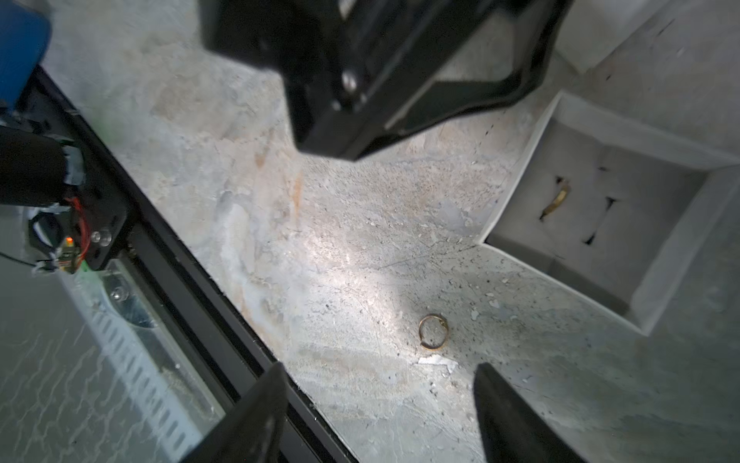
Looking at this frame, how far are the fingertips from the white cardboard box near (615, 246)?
Close to 0.141 meters.

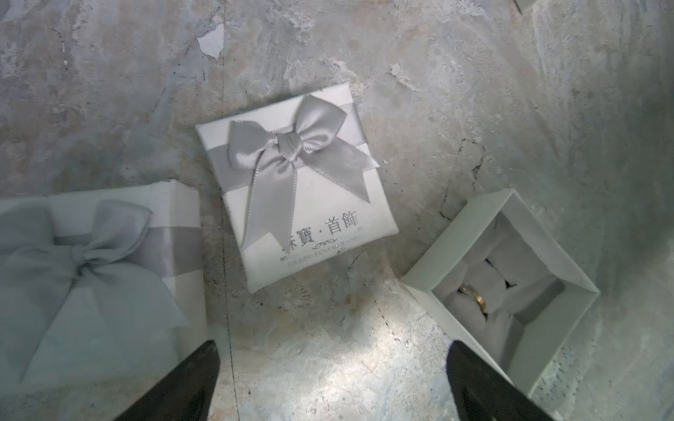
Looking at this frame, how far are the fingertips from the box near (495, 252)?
Close to 0.115 meters.

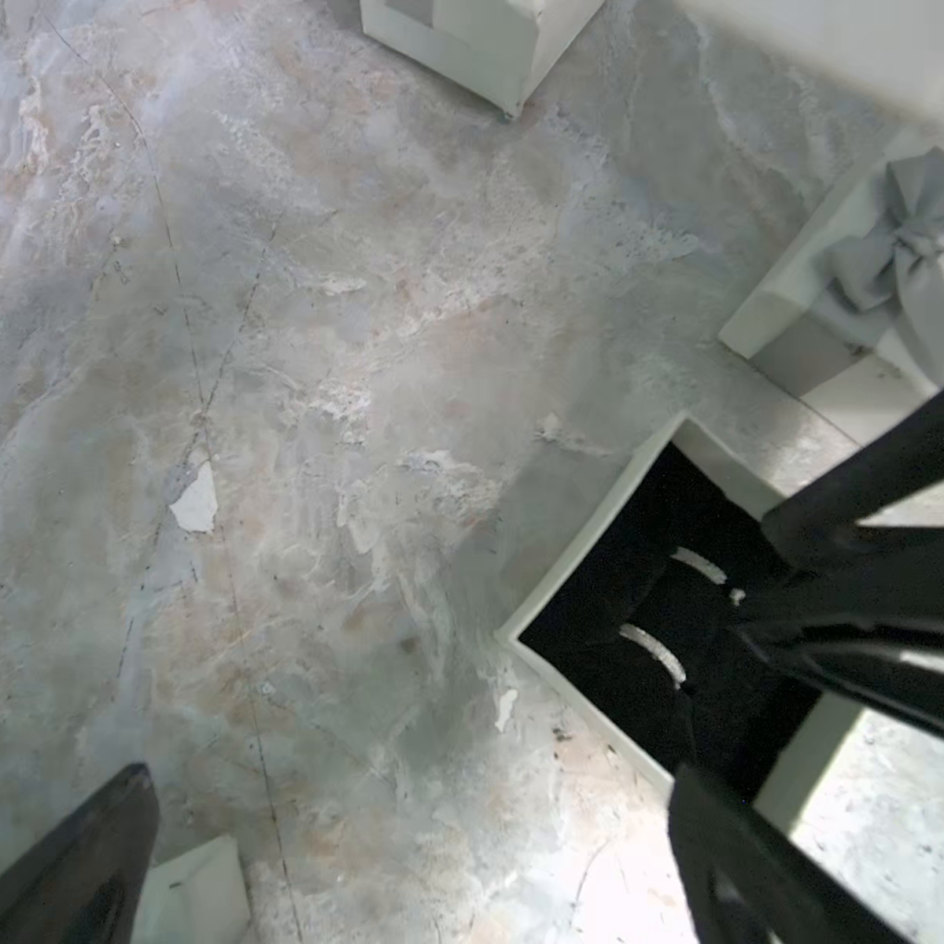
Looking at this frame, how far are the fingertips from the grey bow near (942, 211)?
Close to 0.208 meters.

